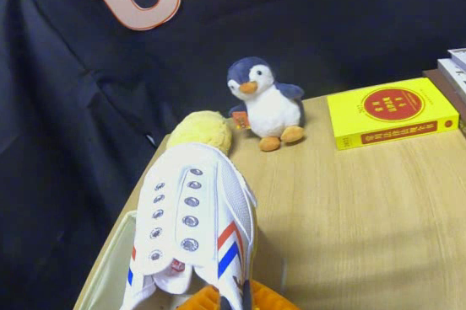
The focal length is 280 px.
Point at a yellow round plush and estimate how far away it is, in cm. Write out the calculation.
Location: (202, 128)
Edges: (175, 128), (232, 133)
Span in pixels = sqrt((232 - 175)**2 + (133 - 128)**2) = 57 px
Physical span ~ 13.0 cm
Depth = focal length * physical span / span in pixels = 280 * 13.0 / 57 = 63.9 cm
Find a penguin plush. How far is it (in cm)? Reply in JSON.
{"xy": [269, 98], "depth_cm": 56.4}
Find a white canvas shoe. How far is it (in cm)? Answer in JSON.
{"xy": [197, 201], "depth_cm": 16.1}
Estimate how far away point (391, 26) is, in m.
0.53
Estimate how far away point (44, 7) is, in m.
0.74
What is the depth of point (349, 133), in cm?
48.4
